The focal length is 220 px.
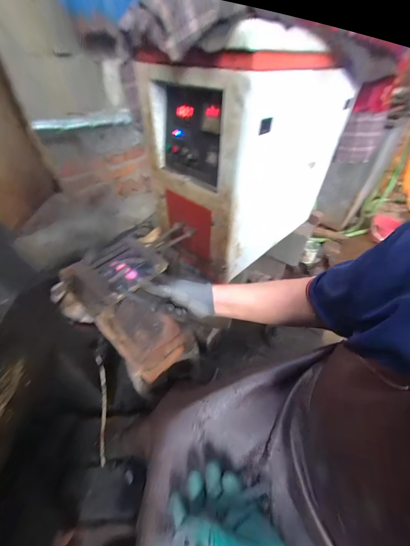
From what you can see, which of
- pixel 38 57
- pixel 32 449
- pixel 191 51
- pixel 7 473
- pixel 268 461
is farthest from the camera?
pixel 38 57

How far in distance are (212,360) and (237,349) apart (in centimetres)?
11.7

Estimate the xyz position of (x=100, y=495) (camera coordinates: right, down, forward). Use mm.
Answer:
(-294, 623, 617)

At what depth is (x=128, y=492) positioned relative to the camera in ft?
1.897

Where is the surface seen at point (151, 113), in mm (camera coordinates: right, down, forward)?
(-141, -419, 578)

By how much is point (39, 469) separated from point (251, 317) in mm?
710

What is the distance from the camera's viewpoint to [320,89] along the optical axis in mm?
535

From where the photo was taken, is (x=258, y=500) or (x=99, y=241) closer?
(x=258, y=500)

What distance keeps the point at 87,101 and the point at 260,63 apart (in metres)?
1.255

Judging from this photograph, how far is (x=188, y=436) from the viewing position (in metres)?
0.344

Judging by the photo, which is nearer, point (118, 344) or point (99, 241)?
point (118, 344)

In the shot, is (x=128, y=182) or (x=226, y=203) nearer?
(x=226, y=203)

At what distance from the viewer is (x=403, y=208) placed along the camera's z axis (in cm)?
191.8

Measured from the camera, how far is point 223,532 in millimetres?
260

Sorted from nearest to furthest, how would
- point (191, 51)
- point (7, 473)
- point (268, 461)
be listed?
point (268, 461), point (191, 51), point (7, 473)

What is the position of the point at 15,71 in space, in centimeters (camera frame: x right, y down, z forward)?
(-95.1, -101.6, 110.9)

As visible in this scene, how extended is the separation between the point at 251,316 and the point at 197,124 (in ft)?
1.430

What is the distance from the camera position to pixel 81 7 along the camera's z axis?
79.8 cm

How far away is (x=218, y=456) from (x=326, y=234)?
1485 mm

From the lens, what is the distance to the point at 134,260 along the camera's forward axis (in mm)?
555

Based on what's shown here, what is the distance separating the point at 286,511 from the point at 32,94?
1.913 metres

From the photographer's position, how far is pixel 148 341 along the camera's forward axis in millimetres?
498

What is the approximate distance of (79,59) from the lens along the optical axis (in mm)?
1004
